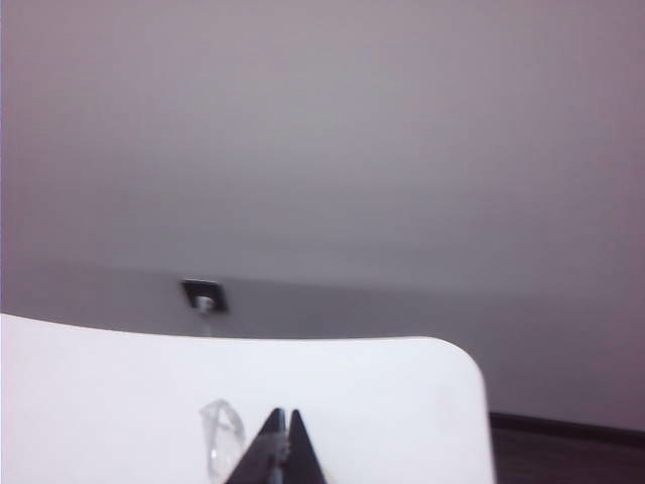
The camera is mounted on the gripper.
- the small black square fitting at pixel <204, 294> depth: 97.8 centimeters.
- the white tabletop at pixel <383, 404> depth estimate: 43.2 centimeters.
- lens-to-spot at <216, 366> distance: 48.0 centimeters.
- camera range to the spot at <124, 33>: 63.4 centimeters.
